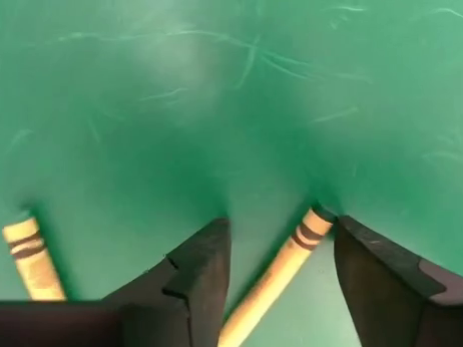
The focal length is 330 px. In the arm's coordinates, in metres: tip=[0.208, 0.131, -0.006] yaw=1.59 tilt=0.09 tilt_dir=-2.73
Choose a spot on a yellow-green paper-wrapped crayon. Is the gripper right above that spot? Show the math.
Yellow-green paper-wrapped crayon: pixel (23, 237)
Spot straight below the gripper: (290, 232)
Error right in the picture ≈ -0.088 m
Error up in the picture ≈ 0.000 m
Picture right, in the arm's axes = (cos(yaw), sin(yaw)) = (cos(1.59), sin(1.59)) = (-0.019, 1.000)
Picture up, in the arm's axes = (-sin(yaw), cos(yaw)) = (-1.000, -0.019)
Move = error right * picture right + error up * picture up = -0.088 * (-0.019, 1.000) + 0.000 * (-1.000, -0.019) = (0.002, -0.088) m
Target = tip + move = (0.208, 0.131) + (0.002, -0.088) = (0.210, 0.043) m
Length of the move = sqrt(0.002^2 + (-0.088)^2) = 0.088 m
Lined up (within 0.02 m)? 0.088 >= 0.02, so no
